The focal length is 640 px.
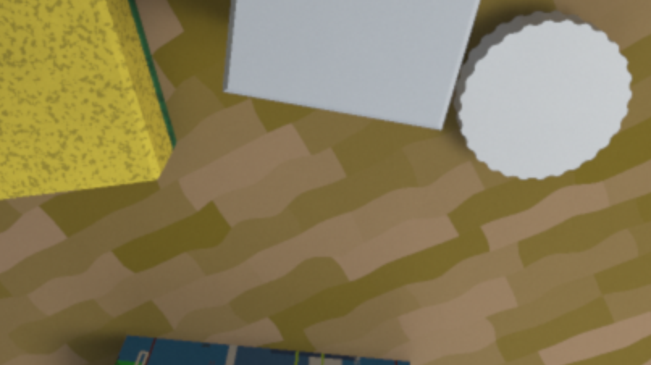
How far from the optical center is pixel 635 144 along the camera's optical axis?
0.765 feet

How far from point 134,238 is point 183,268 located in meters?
0.02

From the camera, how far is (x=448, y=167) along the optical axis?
239 millimetres

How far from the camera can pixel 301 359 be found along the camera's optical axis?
280 mm

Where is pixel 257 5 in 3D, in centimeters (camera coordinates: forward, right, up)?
(15.5, -1.6, 4.2)

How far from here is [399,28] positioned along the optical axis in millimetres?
156

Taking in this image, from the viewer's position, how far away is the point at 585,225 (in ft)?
0.82

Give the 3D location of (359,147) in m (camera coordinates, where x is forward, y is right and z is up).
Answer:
(0.236, 0.012, 0.013)

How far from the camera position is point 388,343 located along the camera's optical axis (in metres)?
0.28

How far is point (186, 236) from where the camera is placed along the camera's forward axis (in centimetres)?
25.7

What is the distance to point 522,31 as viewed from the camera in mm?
203
